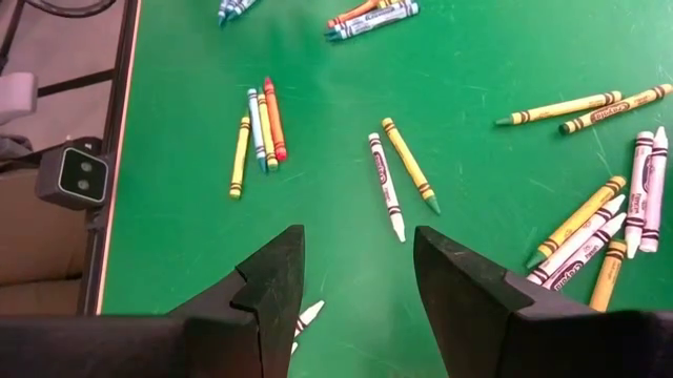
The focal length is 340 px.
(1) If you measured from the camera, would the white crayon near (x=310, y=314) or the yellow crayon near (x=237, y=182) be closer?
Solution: the white crayon
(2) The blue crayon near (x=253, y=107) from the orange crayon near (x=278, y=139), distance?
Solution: around 1.7 inches
